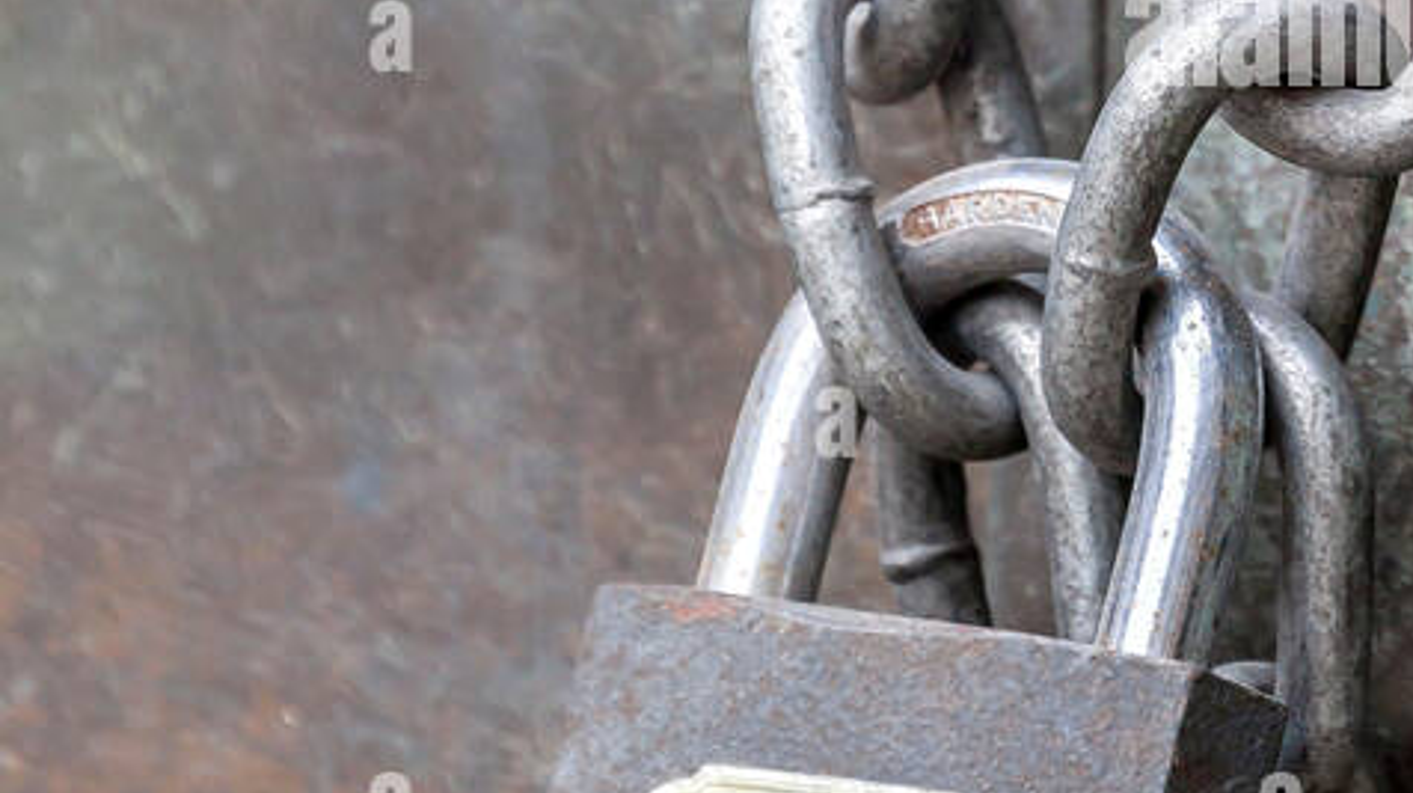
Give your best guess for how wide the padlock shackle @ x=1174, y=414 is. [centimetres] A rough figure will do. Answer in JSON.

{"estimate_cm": 4}

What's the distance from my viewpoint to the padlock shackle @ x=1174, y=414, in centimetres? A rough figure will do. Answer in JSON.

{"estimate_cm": 77}

